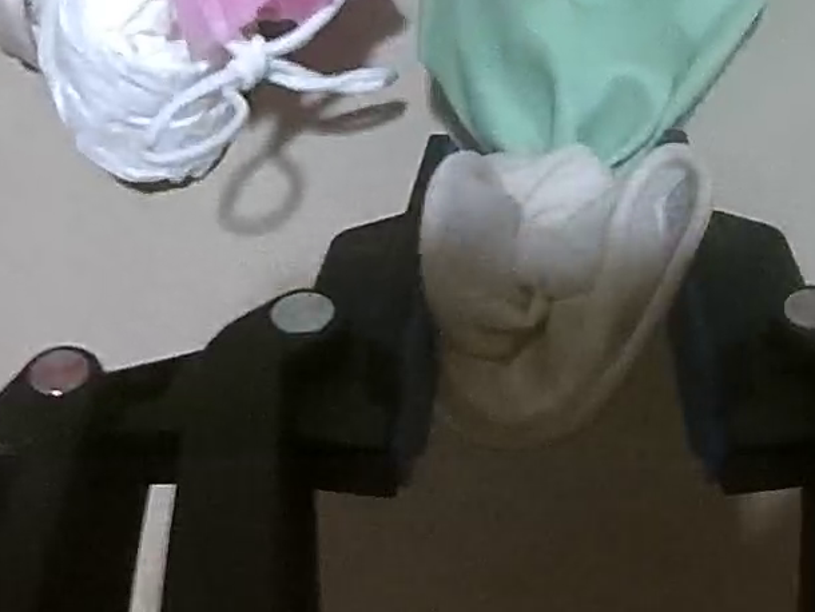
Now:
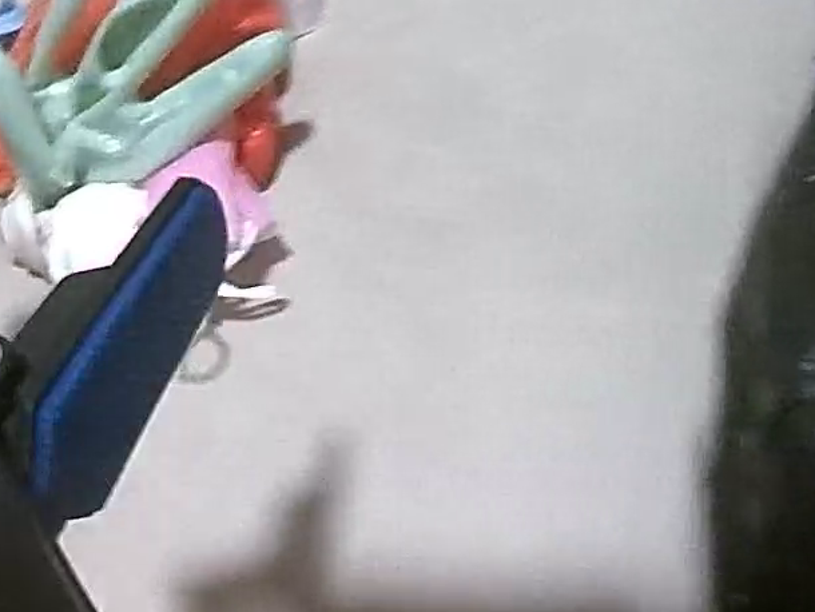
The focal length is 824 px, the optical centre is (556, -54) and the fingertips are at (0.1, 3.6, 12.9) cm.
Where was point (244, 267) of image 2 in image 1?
[328, 39]
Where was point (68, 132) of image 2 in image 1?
out of view
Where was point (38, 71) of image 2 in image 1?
out of view
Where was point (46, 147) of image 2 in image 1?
out of view
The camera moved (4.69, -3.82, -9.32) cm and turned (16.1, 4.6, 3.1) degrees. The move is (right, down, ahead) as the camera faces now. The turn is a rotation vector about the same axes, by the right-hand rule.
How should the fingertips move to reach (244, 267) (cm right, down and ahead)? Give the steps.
Match in image 1: (328, 39)
Lens distortion: too large to triangulate
Estimated depth ~ 25.8 cm
Right of the camera ~ -10.9 cm
Down from the camera ~ 11.2 cm
From the fingertips = (right, down, depth) - fingertips = (-10.9, 11.2, 25.8) - (0.1, 3.6, 12.9) = (-11.0, 7.6, 12.9) cm
Between the fingers? no
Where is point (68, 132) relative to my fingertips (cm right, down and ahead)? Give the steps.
Match in image 1: out of view, so can't triangulate
Estimated depth ~ 24.1 cm
Right of the camera ~ -16.7 cm
Down from the camera ~ 6.4 cm
From the fingertips = (right, down, depth) - fingertips = (-16.7, 6.4, 24.1) - (0.1, 3.6, 12.9) = (-16.8, 2.8, 11.2) cm
Between the fingers? no
